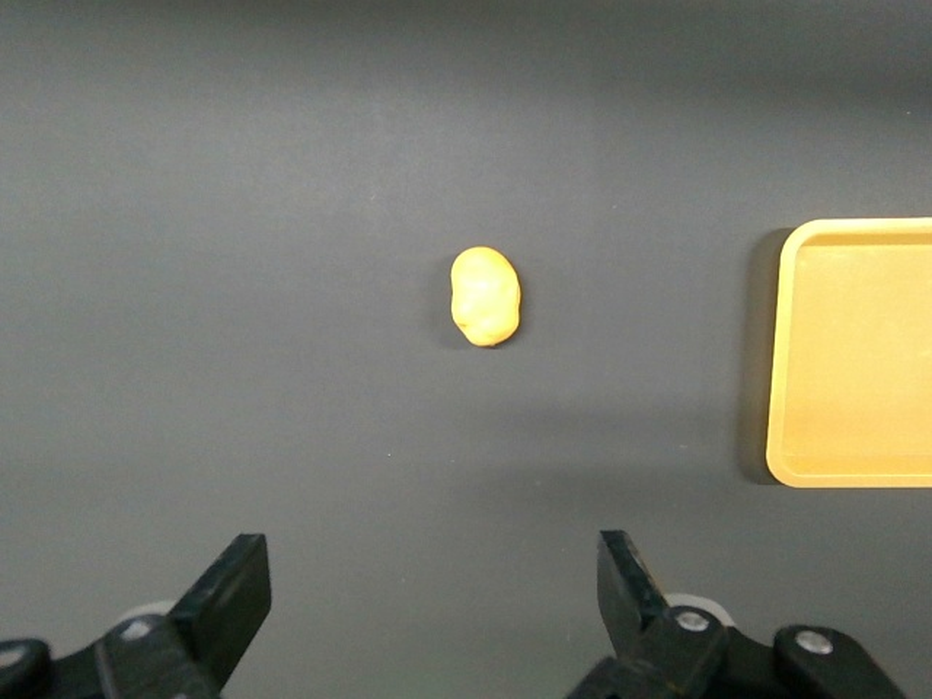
Q1. I'd like to know the width of the potato @ (485, 296).
1. 4.0 centimeters 2. 10.3 centimeters 3. 6.4 centimeters 4. 2.5 centimeters
A1. 3

Q2. How long is the potato @ (485, 296) physically?
1. 2.8 centimeters 2. 17.2 centimeters 3. 5.2 centimeters 4. 9.4 centimeters
A2. 4

